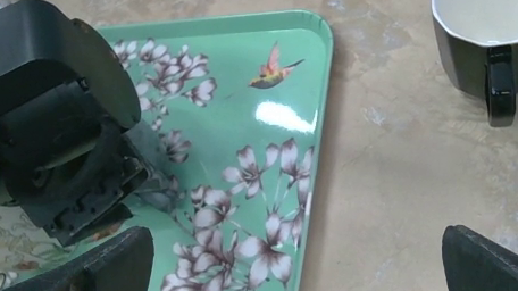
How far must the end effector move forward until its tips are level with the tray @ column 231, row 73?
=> 31.5 centimetres
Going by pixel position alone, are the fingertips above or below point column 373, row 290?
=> Above
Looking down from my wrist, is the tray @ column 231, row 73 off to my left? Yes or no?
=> Yes
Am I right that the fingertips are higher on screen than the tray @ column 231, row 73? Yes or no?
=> No
